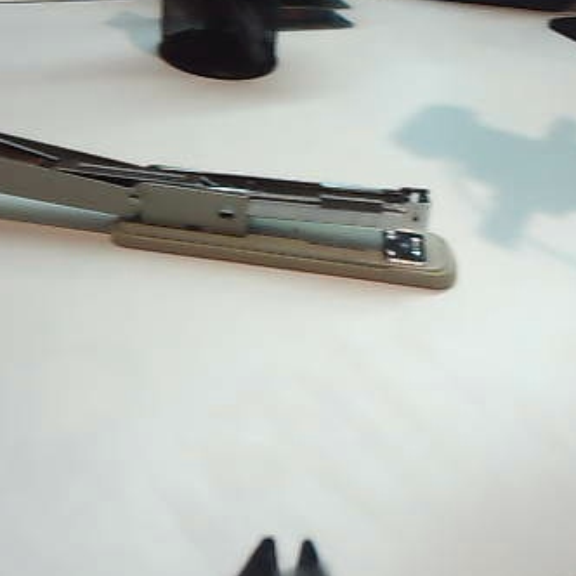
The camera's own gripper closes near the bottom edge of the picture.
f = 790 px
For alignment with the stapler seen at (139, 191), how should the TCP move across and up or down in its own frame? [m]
Go 0.093 meters left and 0.068 meters down.

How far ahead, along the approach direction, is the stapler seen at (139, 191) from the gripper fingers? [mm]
Close to 259 millimeters.

